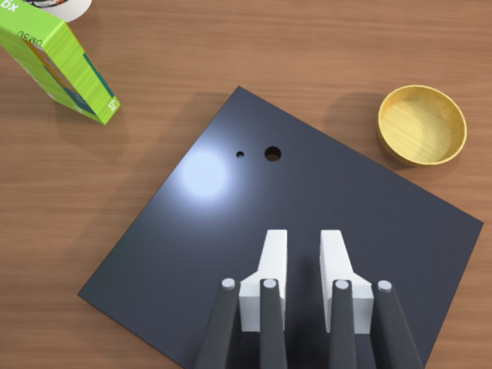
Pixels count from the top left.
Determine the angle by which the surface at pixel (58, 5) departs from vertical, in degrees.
1°

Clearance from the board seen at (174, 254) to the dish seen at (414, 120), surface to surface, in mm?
10 millimetres

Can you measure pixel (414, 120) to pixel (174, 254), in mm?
178 millimetres

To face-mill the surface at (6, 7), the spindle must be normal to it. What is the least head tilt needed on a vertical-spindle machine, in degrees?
0°

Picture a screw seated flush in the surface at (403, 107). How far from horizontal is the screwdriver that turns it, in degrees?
90°

